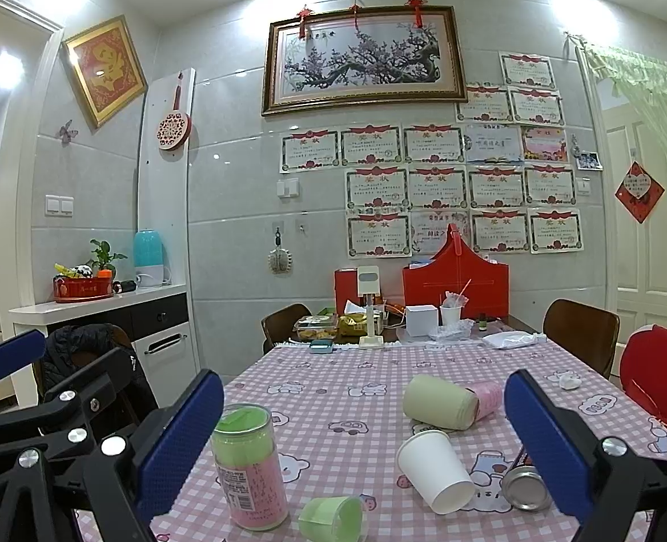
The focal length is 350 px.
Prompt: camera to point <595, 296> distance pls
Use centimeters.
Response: 134.6 cm.

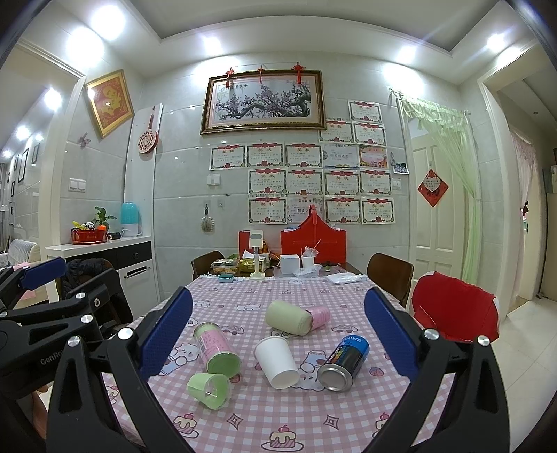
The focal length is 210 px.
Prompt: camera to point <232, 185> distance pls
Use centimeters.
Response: 154.3 cm.

